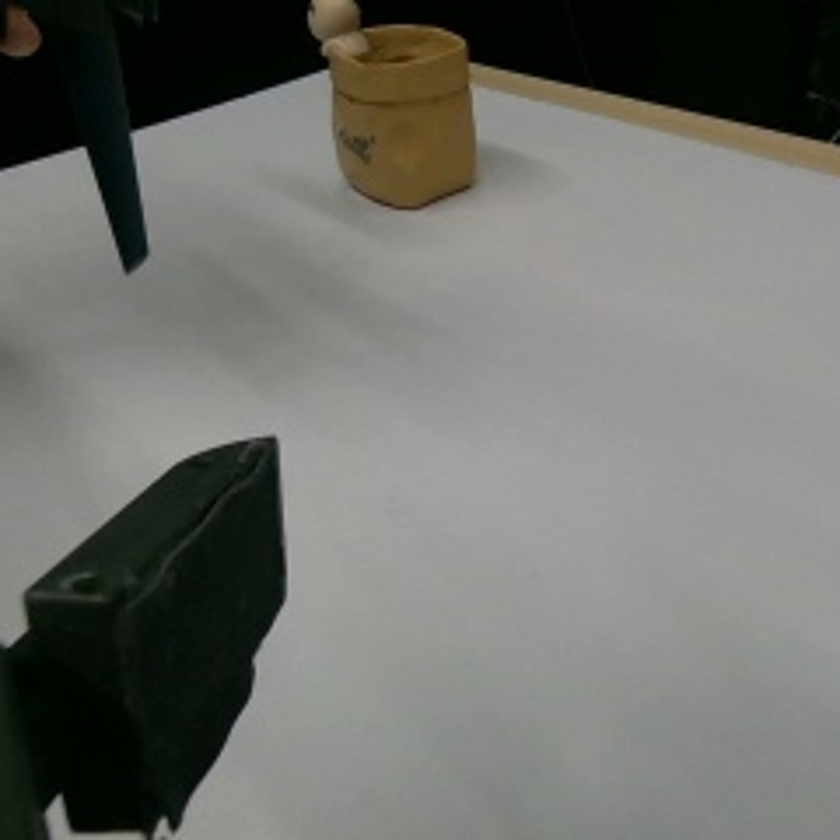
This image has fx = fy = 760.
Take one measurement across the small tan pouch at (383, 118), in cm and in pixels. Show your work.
Real size ≈ 7.5 cm
Endpoints: (333, 121), (469, 113)
Apparent size = √((469 - 333)² + (121 - 113)²) = 136 px
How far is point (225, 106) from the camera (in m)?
0.59
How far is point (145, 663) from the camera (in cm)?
6.3
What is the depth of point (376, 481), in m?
0.26
